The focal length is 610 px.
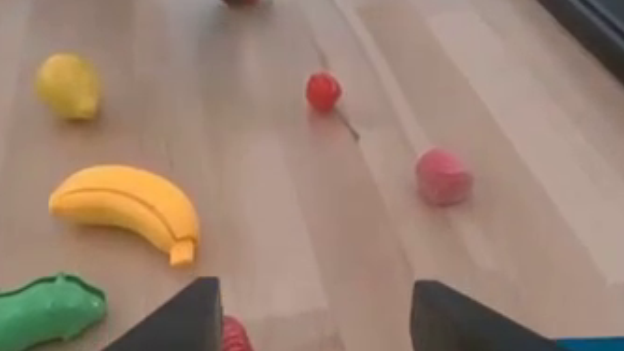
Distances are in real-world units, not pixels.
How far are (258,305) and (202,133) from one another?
0.495 feet

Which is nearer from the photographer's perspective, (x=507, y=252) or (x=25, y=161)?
(x=507, y=252)

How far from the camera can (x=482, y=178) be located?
0.38 m

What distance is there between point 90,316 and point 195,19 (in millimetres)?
320

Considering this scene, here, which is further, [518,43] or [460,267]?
[518,43]

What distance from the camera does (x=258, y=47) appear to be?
49.5cm

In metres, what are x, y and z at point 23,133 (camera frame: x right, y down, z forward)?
(-0.206, -0.030, 0.417)

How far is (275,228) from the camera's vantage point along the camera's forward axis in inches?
13.77

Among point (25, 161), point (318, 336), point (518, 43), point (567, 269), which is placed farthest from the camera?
point (518, 43)

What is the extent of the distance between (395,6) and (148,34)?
21.3 centimetres

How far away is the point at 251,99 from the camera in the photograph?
0.44 metres

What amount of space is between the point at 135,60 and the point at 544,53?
0.32m

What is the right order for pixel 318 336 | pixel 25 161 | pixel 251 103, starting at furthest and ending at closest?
1. pixel 251 103
2. pixel 25 161
3. pixel 318 336

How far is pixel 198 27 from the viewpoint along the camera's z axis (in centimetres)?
52.2

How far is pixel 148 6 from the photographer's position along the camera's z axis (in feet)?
1.81

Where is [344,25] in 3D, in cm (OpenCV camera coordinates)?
(2.6, -12.4, 51.9)

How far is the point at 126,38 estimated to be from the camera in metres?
0.51

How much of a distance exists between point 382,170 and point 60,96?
0.729ft

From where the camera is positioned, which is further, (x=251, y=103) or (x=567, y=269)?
(x=251, y=103)

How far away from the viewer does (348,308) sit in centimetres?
30.8

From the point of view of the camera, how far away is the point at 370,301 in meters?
0.31

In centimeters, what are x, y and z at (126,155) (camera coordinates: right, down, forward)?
(-12.5, -1.3, 39.7)

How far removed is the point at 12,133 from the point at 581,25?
0.43 meters
